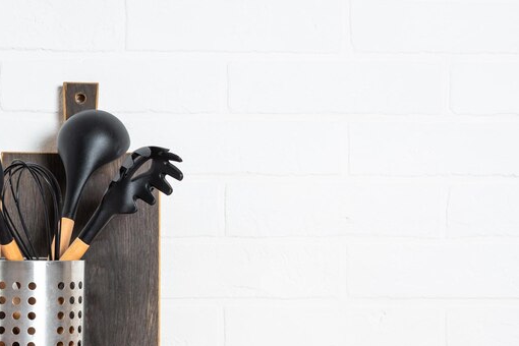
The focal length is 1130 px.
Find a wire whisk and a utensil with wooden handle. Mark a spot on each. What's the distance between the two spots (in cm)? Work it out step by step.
Wire whisk: pixel (43, 204), depth ≈ 128.4 cm
Utensil with wooden handle: pixel (85, 157), depth ≈ 122.9 cm
Difference in the image plane ≈ 7.4 cm
Depth difference = 128.4 - 122.9 = 5.5 cm
Total distance = sqrt(difference in the image plane^2 + depth difference^2) = sqrt(7.4^2 + 5.5^2) = 9.2 cm
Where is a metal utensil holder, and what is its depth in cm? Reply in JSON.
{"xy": [31, 316], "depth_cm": 115.3}
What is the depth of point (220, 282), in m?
1.32
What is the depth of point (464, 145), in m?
1.33
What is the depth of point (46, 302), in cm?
115.7
